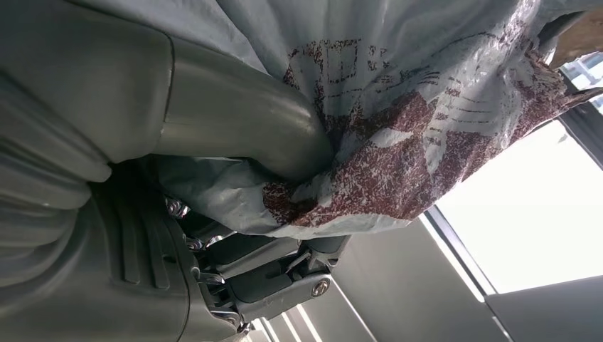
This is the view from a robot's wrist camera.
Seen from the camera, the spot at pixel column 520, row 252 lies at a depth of 244 centimeters.
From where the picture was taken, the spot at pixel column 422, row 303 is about 301 centimeters away.
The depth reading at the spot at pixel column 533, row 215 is 230 centimeters.
